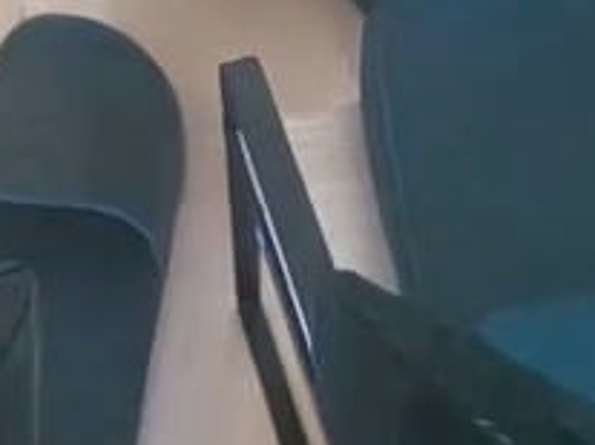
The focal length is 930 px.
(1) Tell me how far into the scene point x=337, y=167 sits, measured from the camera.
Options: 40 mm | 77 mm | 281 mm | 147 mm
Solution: 281 mm
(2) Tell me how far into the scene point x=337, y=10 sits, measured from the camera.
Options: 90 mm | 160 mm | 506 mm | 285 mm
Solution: 506 mm
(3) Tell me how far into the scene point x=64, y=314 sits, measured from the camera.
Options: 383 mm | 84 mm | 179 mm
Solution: 383 mm
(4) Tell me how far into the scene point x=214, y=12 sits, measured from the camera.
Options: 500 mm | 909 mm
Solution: 500 mm
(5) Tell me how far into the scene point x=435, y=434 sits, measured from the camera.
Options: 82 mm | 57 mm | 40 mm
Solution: 82 mm
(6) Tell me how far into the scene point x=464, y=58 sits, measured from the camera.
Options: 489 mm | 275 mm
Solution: 275 mm
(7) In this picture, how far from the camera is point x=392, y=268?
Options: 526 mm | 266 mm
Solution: 266 mm
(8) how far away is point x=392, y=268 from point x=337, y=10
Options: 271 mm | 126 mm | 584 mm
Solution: 271 mm
